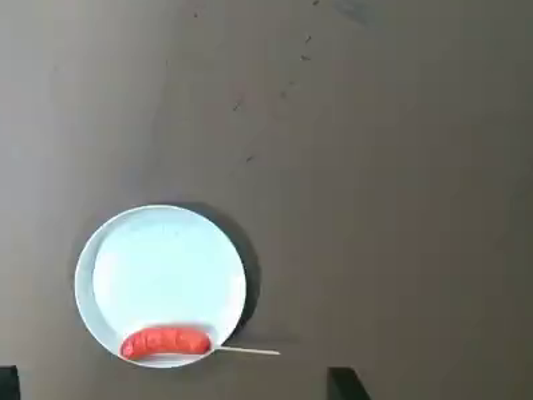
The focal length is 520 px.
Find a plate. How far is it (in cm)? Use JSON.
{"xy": [157, 265], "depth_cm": 56.7}
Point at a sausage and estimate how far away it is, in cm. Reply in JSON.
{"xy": [151, 341], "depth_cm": 55.7}
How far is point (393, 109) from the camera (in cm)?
53.9
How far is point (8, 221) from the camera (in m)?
0.565
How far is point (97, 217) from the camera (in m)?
0.563
